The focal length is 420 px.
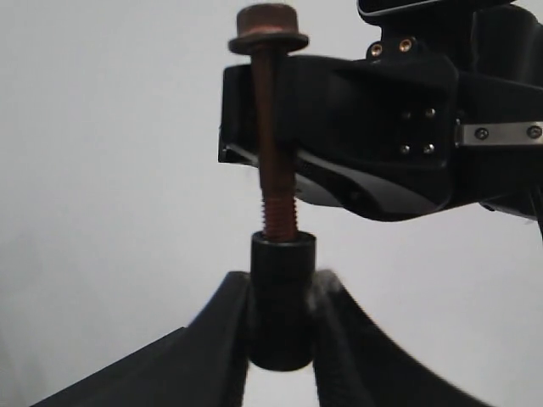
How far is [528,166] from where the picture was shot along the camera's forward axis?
0.148 metres

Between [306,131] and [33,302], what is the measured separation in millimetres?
1159

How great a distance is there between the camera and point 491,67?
0.541ft

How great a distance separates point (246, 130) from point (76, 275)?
0.988 m

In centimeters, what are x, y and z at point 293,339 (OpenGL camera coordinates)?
(0.5, -3.7, -10.1)

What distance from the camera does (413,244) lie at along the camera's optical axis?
63.1cm

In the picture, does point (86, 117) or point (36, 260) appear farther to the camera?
point (36, 260)

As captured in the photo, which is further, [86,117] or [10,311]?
[10,311]

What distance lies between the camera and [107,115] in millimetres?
811

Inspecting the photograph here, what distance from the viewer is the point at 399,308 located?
660 mm

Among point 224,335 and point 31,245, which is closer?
point 224,335

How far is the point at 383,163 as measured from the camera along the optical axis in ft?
0.425

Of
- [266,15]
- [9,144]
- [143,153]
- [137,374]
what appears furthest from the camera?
[9,144]

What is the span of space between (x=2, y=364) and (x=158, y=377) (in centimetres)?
139.8

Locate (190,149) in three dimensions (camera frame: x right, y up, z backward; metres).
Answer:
(-0.147, 0.064, -0.752)

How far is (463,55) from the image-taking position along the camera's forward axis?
16.7cm

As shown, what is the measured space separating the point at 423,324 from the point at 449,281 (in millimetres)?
83

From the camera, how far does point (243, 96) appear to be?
11.0cm

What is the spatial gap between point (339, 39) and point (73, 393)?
651 mm

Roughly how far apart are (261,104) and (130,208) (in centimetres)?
79.7

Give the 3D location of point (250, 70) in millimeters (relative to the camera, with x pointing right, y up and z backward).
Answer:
(-6, 30, -109)

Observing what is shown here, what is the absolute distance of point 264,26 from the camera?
9.9cm

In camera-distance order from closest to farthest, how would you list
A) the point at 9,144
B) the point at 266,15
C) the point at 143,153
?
the point at 266,15, the point at 143,153, the point at 9,144
